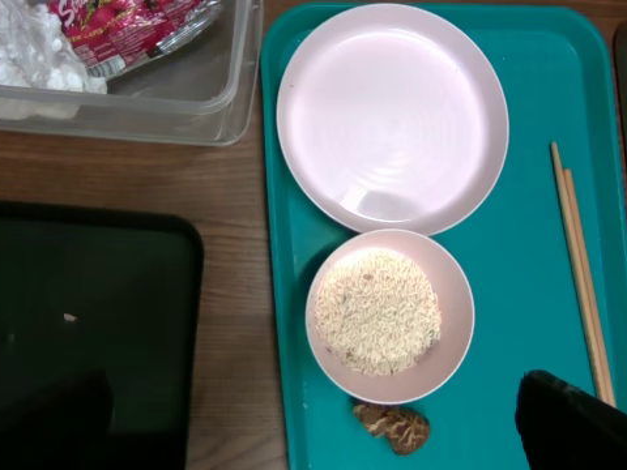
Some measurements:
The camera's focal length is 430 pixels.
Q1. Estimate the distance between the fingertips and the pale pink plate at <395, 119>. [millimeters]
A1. about 292 mm

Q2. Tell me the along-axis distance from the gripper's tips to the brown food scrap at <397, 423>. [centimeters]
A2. about 14.4 cm

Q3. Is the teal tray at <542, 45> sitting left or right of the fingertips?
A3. right

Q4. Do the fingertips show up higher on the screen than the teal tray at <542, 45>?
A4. no

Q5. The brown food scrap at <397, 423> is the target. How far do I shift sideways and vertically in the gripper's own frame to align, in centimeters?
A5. right by 5.9 cm, down by 18.4 cm

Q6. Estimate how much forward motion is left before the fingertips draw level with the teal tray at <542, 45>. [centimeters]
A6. about 34.6 cm

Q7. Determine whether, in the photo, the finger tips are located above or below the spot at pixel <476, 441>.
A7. above

